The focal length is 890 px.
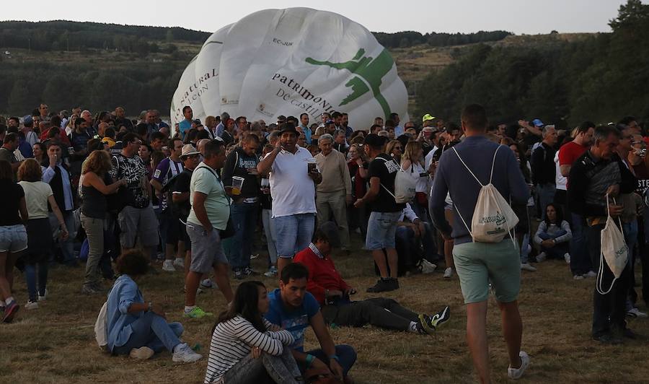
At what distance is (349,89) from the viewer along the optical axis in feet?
65.2

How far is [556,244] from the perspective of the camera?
462 inches

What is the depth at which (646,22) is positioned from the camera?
5328cm

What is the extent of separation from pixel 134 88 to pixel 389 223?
48468 millimetres

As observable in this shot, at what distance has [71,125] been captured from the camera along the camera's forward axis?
15.7 metres

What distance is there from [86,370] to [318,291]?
2.00m

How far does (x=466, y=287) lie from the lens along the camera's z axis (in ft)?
18.9

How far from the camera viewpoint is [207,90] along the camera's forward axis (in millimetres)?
20188

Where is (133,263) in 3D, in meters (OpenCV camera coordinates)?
(-1.52, 0.56, 7.11)

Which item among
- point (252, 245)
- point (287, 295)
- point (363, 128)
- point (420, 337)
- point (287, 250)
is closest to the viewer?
point (287, 295)

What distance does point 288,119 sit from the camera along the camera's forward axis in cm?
1561

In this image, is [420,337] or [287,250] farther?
[287,250]

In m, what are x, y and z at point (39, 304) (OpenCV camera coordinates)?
(-2.96, 1.16, 9.26)

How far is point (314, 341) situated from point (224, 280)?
1.33 m

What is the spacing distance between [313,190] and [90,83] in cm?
4960

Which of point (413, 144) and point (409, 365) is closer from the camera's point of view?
point (409, 365)

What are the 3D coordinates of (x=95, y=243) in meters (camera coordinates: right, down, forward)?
(-2.46, 0.55, 9.62)

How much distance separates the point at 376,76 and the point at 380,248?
11122mm

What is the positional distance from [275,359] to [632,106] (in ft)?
166

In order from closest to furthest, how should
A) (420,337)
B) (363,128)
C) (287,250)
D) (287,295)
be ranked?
1. (287,295)
2. (420,337)
3. (287,250)
4. (363,128)

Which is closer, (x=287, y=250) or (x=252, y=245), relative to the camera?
(x=287, y=250)

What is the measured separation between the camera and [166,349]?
717 centimetres

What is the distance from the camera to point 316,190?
1234 centimetres
